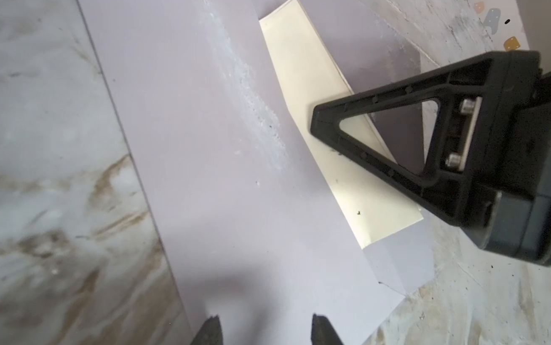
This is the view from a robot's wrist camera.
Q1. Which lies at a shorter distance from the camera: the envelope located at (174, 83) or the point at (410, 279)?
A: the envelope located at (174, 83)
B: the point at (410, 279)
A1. A: the envelope located at (174, 83)

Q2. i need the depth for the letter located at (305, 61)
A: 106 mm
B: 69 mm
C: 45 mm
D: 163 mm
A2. D: 163 mm

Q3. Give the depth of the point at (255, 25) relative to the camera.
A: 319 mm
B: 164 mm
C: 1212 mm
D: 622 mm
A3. B: 164 mm

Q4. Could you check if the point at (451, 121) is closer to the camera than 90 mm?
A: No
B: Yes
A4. A: No

